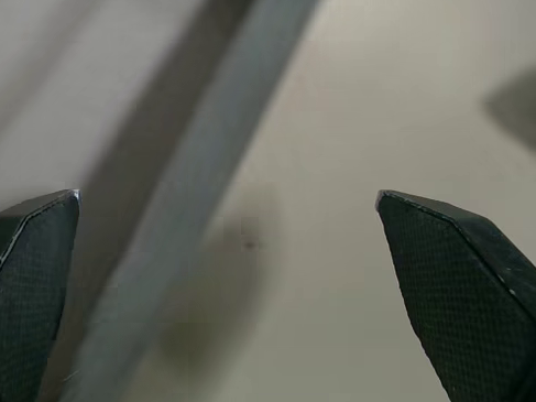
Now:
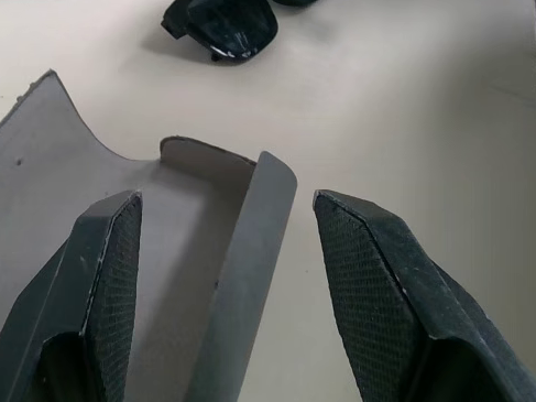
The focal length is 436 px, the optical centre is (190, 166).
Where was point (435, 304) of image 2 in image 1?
on the gripper
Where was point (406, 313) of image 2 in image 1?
on the gripper
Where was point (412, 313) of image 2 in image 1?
on the gripper
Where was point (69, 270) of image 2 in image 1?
on the gripper
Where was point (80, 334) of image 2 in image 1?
on the gripper
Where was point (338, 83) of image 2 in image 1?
out of view
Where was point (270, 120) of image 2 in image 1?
out of view
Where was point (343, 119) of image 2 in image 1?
out of view
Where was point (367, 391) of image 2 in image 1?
on the gripper
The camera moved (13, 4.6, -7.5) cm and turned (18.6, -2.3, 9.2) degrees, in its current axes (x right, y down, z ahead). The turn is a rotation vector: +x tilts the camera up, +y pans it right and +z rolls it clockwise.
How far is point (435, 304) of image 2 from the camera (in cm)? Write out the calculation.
Same point in image 1: it moves with the camera, so can't triangulate
Depth by eye ~ 6.2 cm
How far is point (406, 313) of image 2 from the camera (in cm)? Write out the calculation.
Same point in image 1: it moves with the camera, so can't triangulate
Depth by eye ~ 6.2 cm
